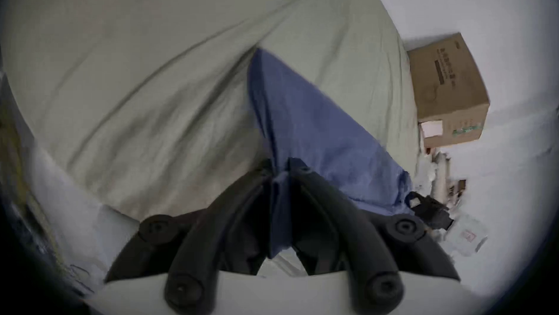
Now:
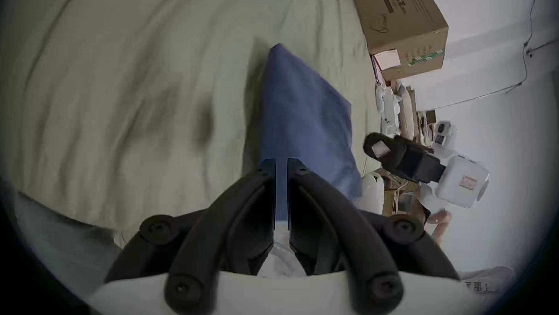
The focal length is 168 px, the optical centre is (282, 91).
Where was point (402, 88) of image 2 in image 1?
[440, 155]
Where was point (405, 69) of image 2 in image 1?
[446, 139]
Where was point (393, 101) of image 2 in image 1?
[429, 168]
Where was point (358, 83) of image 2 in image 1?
[406, 151]
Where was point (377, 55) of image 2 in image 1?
[424, 123]
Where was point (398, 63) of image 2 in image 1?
[441, 132]
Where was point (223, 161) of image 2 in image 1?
hidden
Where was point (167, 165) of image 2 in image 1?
hidden
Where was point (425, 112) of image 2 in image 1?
[457, 181]
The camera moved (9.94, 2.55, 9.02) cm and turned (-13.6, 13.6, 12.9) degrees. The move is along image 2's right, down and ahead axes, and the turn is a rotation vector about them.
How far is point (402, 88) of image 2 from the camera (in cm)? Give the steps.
In image 1: (440, 155)
Lens distortion: too large to triangulate
Estimated depth ≈ 125.3 cm
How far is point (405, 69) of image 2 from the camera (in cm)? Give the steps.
In image 1: (446, 139)
Lens distortion: too large to triangulate
Estimated depth ≈ 96.8 cm
